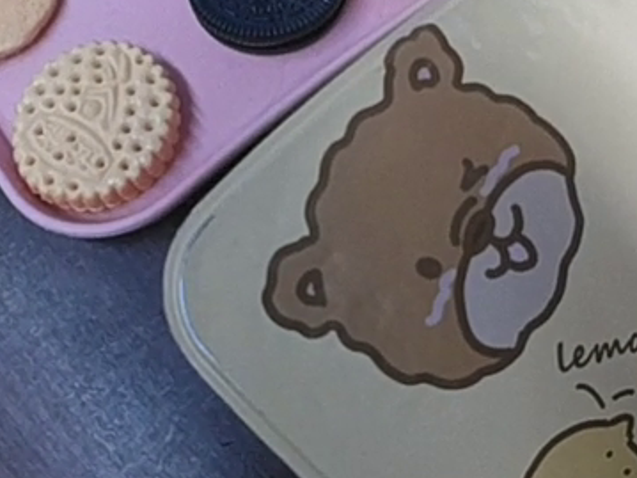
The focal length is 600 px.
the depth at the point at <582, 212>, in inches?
The point at <582, 212> is at a depth of 4.1 inches.
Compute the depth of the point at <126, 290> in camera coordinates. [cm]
The point at <126, 290> appears at a camera distance of 15.8 centimetres.
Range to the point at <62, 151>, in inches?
From where the picture was taken, the point at <62, 151> is about 5.9 inches away.
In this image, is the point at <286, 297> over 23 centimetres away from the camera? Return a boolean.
False
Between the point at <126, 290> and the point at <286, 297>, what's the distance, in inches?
Between the point at <126, 290> and the point at <286, 297>, the distance is 2.9 inches.
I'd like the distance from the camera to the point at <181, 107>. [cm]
The camera is separated from the point at <181, 107> by 16.3 centimetres.
